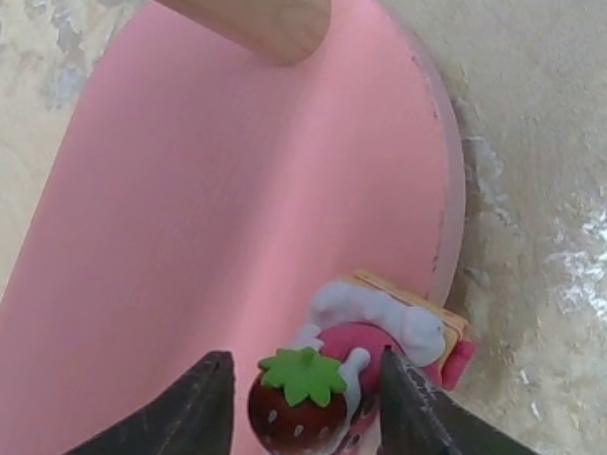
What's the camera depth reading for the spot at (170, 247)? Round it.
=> I'd estimate 25cm.
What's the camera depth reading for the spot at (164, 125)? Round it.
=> I'd estimate 26cm.
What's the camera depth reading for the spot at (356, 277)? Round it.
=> I'd estimate 19cm.
